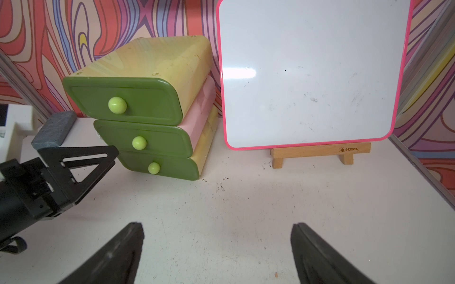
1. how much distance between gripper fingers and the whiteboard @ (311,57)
0.342 meters.
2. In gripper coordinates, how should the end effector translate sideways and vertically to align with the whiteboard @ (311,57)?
0.176 meters right, then 0.086 meters up.
